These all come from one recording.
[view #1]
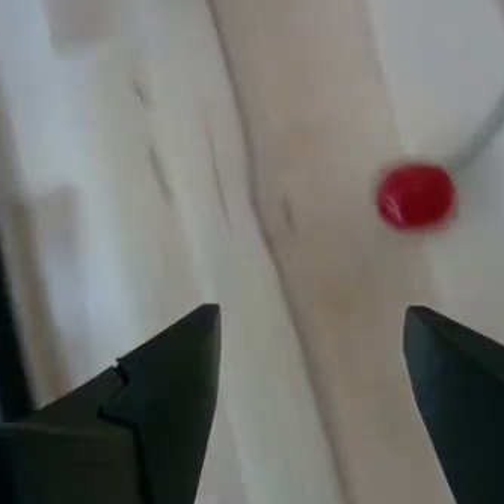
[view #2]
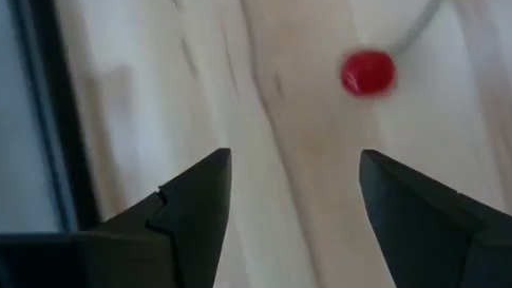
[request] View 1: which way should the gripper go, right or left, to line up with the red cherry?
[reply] right
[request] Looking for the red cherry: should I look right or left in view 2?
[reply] right
